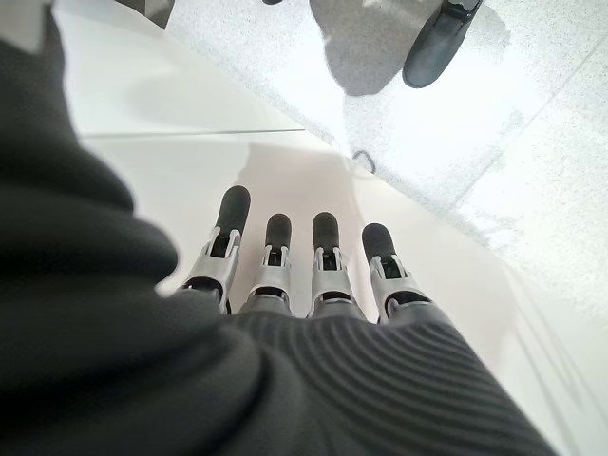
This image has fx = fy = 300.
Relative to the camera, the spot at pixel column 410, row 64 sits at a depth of 50.3 centimeters.
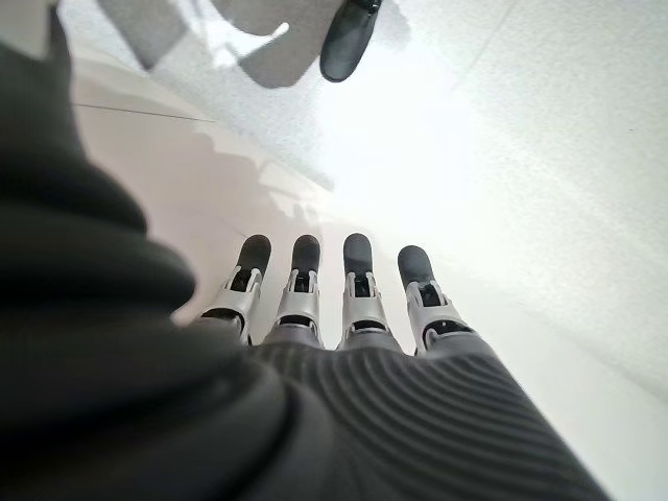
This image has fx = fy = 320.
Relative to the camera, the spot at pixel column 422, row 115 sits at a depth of 55.2 centimeters.
